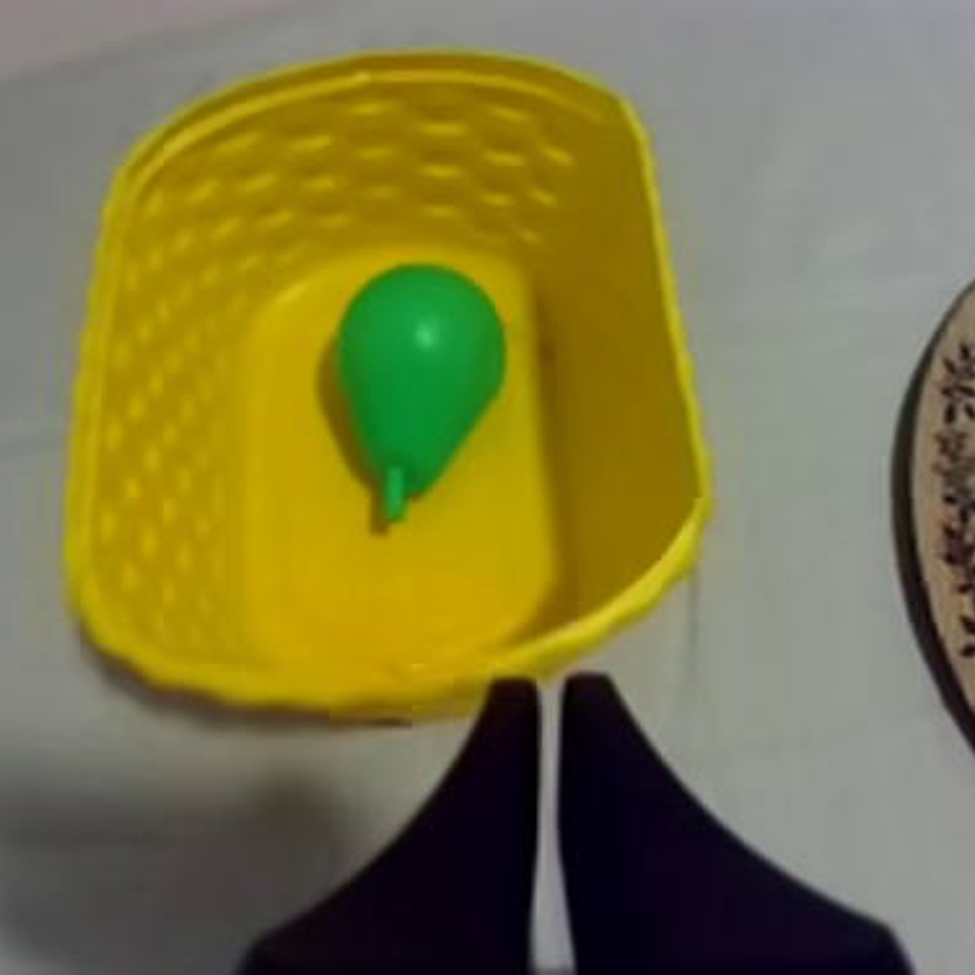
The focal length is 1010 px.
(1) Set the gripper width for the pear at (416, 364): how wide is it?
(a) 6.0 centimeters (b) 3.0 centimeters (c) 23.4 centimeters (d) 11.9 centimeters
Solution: a
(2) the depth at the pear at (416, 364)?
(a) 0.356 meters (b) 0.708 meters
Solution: a
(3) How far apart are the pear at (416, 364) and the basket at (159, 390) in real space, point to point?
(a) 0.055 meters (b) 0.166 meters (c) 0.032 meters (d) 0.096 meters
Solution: d
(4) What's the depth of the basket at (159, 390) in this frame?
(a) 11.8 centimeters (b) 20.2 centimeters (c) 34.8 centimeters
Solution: c
